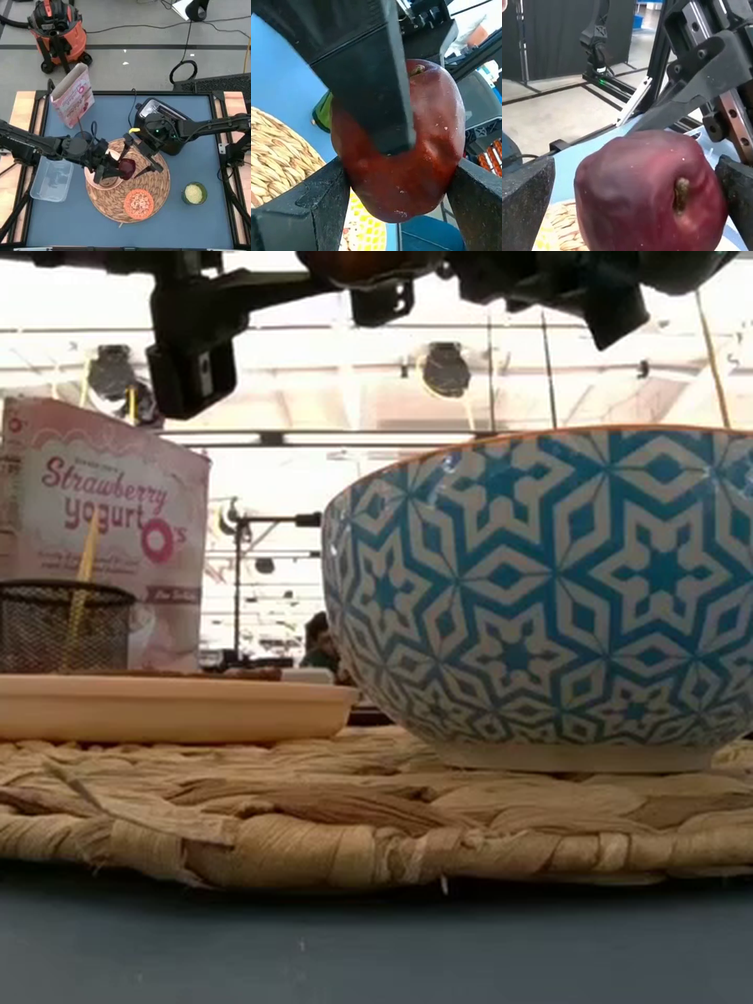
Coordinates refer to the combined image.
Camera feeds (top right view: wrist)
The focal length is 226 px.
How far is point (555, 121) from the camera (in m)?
1.931
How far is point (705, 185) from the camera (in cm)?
8.5
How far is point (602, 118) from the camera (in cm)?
208.7
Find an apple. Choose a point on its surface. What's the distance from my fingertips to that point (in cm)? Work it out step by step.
Where the fingertips would meet: pixel (632, 165), depth ≈ 10.9 cm
Apple: pixel (645, 195), depth ≈ 7.6 cm
Forward = object depth - fingertip depth = 7.6 - 10.9 = -3.3 cm
Right of the fingertips ≈ 0.1 cm
Down from the fingertips ≈ 0.5 cm
Distance = √(forward² + right² + down²) = √((-3.3)² + 0.1² + 0.5²) = 3.3 cm
